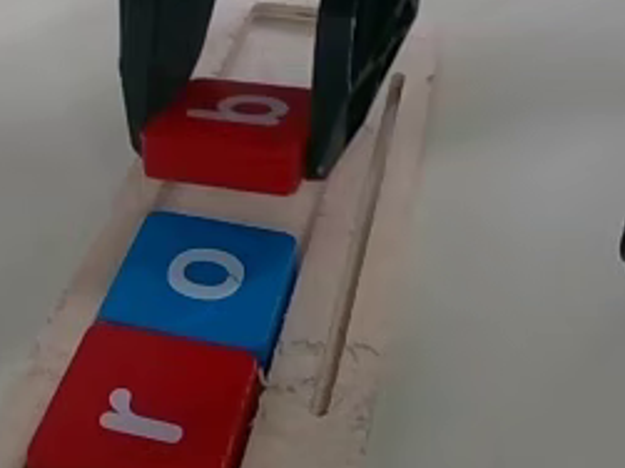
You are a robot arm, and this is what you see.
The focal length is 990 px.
If the photo were rotated 90 degrees clockwise, which would be further right: the red tile located at (140, 436) or the blue tile located at (202, 277)?
The blue tile.
If a scanner read this picture from top to bottom, which of the blue tile located at (202, 277) or the red tile located at (140, 436) would get scanned first?
The blue tile.
In a top-bottom mirrored copy of this photo, which side shows the red tile located at (140, 436), left or right?
Left.
